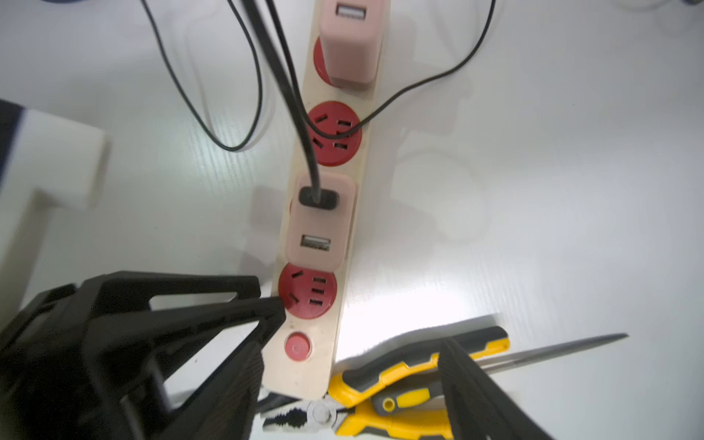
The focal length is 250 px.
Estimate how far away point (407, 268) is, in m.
0.18
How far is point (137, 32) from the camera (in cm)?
20.0
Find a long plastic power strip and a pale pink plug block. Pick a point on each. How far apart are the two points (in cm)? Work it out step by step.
Long plastic power strip: pixel (299, 379), depth ~ 16.2 cm
Pale pink plug block: pixel (353, 20), depth ~ 10.3 cm
Gap across the image ~ 18.0 cm
Depth gap = 16.2 - 10.3 = 5.9 cm
Total distance = sqrt(gap across the image**2 + depth gap**2) = sqrt(18.0**2 + 5.9**2) = 18.9 cm
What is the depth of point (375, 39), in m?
0.10
